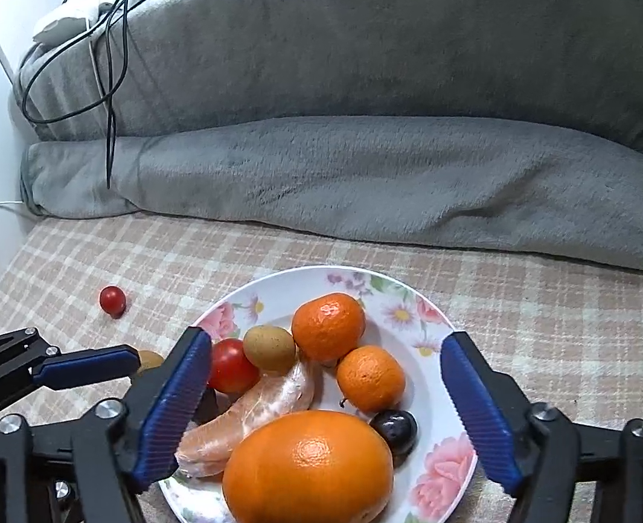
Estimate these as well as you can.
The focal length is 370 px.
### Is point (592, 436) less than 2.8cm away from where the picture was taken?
no

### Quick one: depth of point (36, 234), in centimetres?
42.4cm

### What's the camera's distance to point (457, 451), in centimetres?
15.0cm

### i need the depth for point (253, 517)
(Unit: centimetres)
12.3cm

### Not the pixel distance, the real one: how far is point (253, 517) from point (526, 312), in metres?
0.197m

